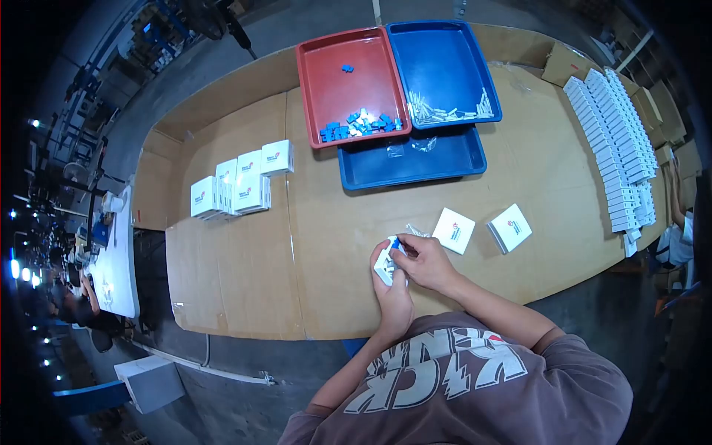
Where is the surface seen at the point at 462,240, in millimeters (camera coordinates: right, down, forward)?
(232, 26, 494)

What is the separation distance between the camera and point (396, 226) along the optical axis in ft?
1.733

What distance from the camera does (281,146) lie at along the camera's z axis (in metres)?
0.561

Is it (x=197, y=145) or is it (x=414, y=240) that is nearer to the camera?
(x=414, y=240)

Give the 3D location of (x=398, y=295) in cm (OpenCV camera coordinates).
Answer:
(6.2, 11.2, 37.3)

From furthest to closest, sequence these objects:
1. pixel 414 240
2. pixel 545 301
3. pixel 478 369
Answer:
pixel 545 301
pixel 414 240
pixel 478 369

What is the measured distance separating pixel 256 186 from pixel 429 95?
49.6 centimetres

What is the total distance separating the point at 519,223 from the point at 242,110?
35.30 inches

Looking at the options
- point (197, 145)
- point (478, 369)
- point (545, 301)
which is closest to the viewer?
point (478, 369)

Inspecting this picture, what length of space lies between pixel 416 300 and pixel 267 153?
53.4cm

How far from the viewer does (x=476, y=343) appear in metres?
0.290

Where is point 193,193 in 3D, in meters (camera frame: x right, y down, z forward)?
(-0.433, -0.090, 0.465)

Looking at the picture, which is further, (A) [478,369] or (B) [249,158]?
(B) [249,158]

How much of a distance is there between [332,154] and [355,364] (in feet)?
1.643

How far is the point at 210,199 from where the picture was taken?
1.496 feet

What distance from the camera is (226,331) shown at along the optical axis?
1.823ft

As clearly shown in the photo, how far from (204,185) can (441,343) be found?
60.3cm

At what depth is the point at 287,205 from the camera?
1.910 feet

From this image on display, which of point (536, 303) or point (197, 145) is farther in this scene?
point (197, 145)

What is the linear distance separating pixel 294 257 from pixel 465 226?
0.422m

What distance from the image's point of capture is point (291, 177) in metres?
0.589

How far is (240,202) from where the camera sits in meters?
0.534

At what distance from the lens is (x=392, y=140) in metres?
0.554
